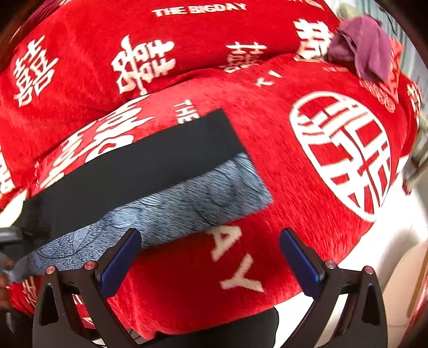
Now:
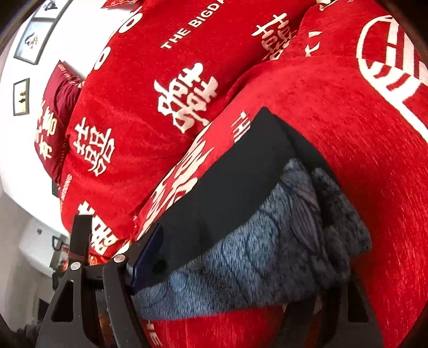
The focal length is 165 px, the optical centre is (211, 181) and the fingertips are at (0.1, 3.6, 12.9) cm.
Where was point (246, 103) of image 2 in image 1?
[192, 94]
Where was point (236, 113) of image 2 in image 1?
[181, 98]
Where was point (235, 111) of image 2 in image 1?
[180, 96]
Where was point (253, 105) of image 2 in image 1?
[199, 99]
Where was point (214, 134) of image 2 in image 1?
[154, 106]
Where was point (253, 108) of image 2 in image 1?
[199, 101]
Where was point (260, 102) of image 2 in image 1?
[207, 100]
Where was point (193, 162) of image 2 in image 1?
[125, 122]
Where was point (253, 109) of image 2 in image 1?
[198, 102]
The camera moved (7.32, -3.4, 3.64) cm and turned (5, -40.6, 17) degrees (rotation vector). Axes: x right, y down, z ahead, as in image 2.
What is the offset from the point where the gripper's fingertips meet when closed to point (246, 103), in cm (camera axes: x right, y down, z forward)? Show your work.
In image 1: (192, 94)
Lens distortion: too large to triangulate
Depth by eye ≈ 29.5 cm
Right of the camera ≈ 7.0 cm
Down from the camera ≈ -15.4 cm
From the fingertips = (right, down, depth) - fingertips = (7.0, -15.4, 29.5) - (0.1, 3.6, 12.9) = (6.9, -19.0, 16.6) cm
Is that point where the fingertips would close? no
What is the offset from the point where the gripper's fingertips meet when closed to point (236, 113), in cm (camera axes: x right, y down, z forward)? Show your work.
In image 1: (181, 98)
Lens distortion: too large to triangulate
Depth by eye ≈ 31.0 cm
Right of the camera ≈ 5.1 cm
Down from the camera ≈ -13.8 cm
From the fingertips = (right, down, depth) - fingertips = (5.1, -13.8, 31.0) - (0.1, 3.6, 12.9) = (5.0, -17.4, 18.1) cm
Is that point where the fingertips would close? no
